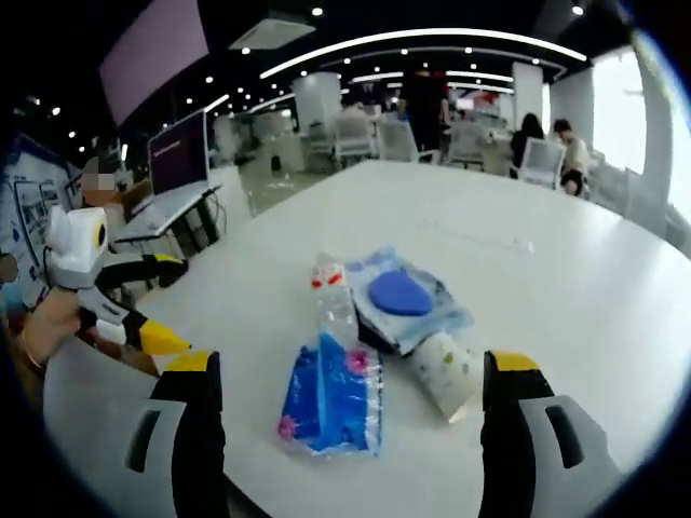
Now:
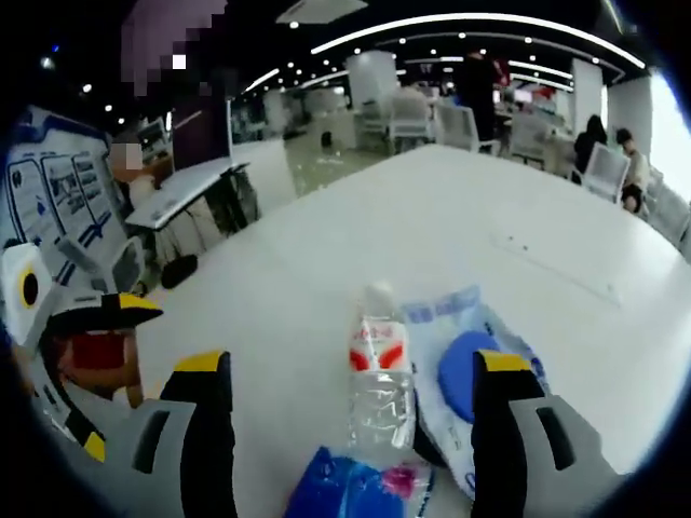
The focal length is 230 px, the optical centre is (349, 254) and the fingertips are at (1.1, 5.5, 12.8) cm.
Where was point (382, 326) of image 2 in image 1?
[328, 265]
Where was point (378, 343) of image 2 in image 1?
[326, 274]
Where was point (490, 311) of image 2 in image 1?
[404, 261]
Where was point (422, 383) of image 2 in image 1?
[359, 298]
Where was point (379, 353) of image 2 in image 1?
[327, 277]
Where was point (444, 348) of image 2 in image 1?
[371, 280]
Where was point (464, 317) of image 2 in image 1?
[385, 265]
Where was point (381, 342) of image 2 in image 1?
[328, 273]
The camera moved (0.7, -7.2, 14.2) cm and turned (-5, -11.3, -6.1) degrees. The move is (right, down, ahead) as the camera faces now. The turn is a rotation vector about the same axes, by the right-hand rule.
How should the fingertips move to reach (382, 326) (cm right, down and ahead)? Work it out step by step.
In image 1: (328, 265)
Lens distortion: small
With the camera's turn undone = (328, 265) rotated by (5, 11.3, 6.1) degrees = (373, 245)
Parallax in y = 245 - 326 = -81 px
Pixels from centre = 245 - 254 = -9 px
Depth = (focal length * move down - pixels from centre * move ahead) / parallax = (230 * (-7.2) - (-9) * 14.2) / (-81) = (-1656 - (-127.8)) / (-81) = -1528.2 / (-81) = 18.9 cm
Right of the camera: about 2.8 cm
Down from the camera: about 6.1 cm
Offset = (right, down, depth) - fingertips = (2.8, 6.1, 18.9) - (1.1, 5.5, 12.8) = (1.7, 0.6, 6.1) cm
Would the fingertips close on that exact spot? no
